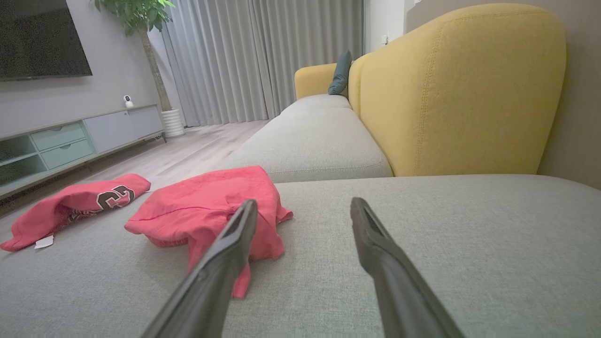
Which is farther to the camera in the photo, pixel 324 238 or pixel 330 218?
pixel 330 218

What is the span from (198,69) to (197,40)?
407mm

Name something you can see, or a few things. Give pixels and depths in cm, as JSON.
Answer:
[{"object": "garment", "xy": [211, 206], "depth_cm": 22.9}]

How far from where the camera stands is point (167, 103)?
10.833 ft

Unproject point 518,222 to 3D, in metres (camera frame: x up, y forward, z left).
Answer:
(-0.043, 0.279, -0.270)

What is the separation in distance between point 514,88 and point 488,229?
36.7 centimetres

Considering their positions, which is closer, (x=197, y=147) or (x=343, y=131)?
(x=343, y=131)

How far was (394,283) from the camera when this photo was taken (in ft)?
0.222

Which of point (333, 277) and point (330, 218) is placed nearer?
point (333, 277)

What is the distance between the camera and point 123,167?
2.179 meters

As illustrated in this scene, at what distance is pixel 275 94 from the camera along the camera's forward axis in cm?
374.3

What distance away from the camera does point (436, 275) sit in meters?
0.223

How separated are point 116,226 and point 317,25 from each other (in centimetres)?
379.4

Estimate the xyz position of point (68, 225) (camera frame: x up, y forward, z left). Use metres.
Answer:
(-0.072, 0.425, 0.444)

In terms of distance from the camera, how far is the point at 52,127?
1.757 m

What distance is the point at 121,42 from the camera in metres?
2.775

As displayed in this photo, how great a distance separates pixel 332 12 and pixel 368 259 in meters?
3.995

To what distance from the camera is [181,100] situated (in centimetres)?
396.4
